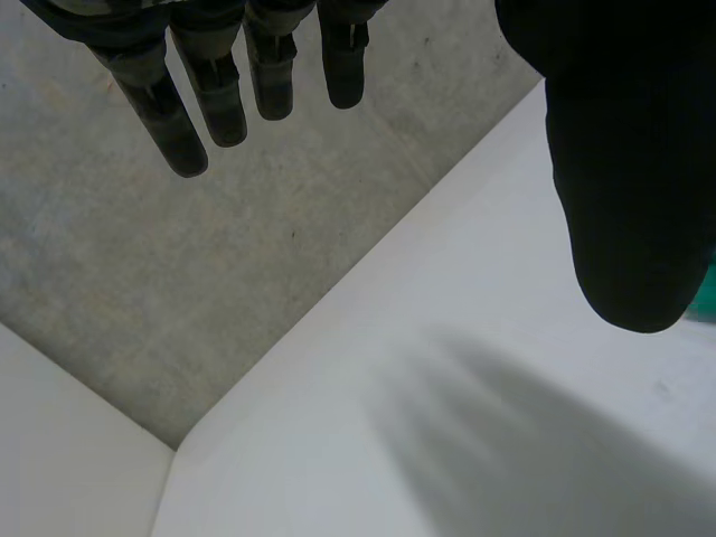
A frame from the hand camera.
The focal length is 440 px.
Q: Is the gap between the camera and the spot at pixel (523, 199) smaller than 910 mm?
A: Yes.
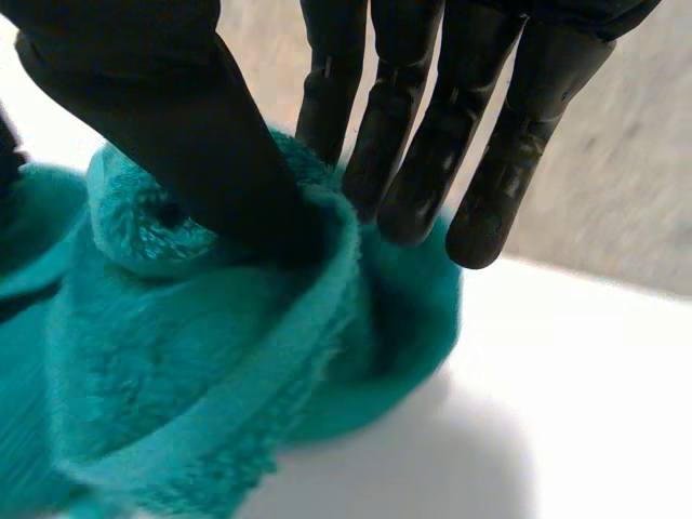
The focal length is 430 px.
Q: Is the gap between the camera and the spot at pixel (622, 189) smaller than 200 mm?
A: No.
